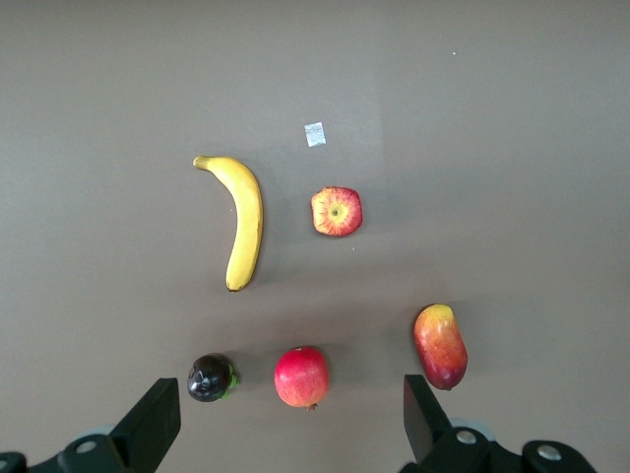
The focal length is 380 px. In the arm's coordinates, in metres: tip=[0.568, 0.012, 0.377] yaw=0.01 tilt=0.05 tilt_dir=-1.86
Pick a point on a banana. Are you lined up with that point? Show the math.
Banana: pixel (244, 222)
Where the gripper would land: (315, 246)
Gap right in the image ≈ -0.093 m
Gap up in the image ≈ 0.041 m
Image right, in the arm's axes = (cos(yaw), sin(yaw)) = (cos(0.01), sin(0.01)) = (1.000, 0.010)
Image up, in the arm's axes = (-sin(yaw), cos(yaw)) = (-0.010, 1.000)
Move = gap right × image right + gap up × image up = -0.093 × (1.000, 0.010) + 0.041 × (-0.010, 1.000) = (-0.093, 0.040) m
New position = tip + move = (0.568, 0.012) + (-0.093, 0.040) = (0.475, 0.052) m
Length of the move = √((-0.093)² + 0.040²) = 0.101 m
Lined up (within 0.02 m)? 0.101 ≥ 0.02, so no
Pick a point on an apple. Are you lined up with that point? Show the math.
Apple: pixel (337, 211)
Where the gripper would land: (315, 246)
Gap right in the image ≈ 0.030 m
Gap up in the image ≈ 0.055 m
Image right, in the arm's axes = (cos(yaw), sin(yaw)) = (cos(0.01), sin(0.01)) = (1.000, 0.010)
Image up, in the arm's axes = (-sin(yaw), cos(yaw)) = (-0.010, 1.000)
Move = gap right × image right + gap up × image up = 0.030 × (1.000, 0.010) + 0.055 × (-0.010, 1.000) = (0.029, 0.055) m
New position = tip + move = (0.568, 0.012) + (0.029, 0.055) = (0.597, 0.067) m
Length of the move = √(0.029² + 0.055²) = 0.062 m
Lined up (within 0.02 m)? 0.062 ≥ 0.02, so no
